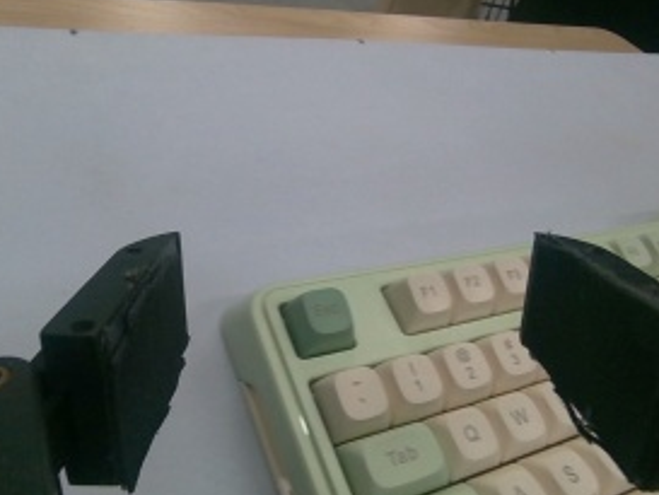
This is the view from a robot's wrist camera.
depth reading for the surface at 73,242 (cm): 19.9
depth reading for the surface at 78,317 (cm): 6.8
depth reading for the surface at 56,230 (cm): 20.0
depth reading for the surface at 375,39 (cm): 40.3
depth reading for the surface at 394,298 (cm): 17.6
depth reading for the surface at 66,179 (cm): 22.1
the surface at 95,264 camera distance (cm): 19.4
